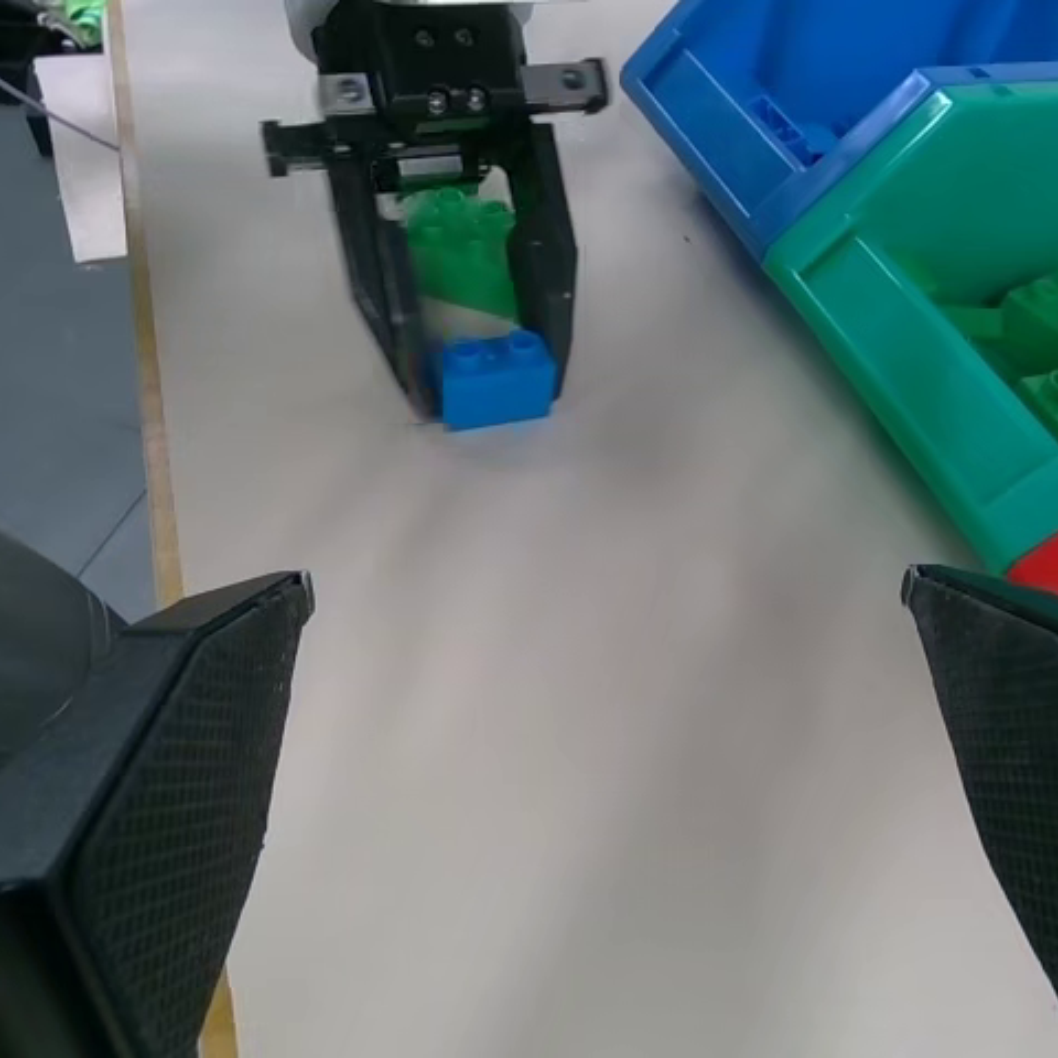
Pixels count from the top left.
**Question:** What's the camera depth reading for the green block at 459,232? Answer in a sentence.
**Answer:** The camera is separated from the green block at 459,232 by 10.5 inches.

**Question:** Edge to edge, how wide is the small blue block at 492,380? Answer in a sentence.
**Answer:** To grasp the small blue block at 492,380, the gripper must open about 1.3 inches.

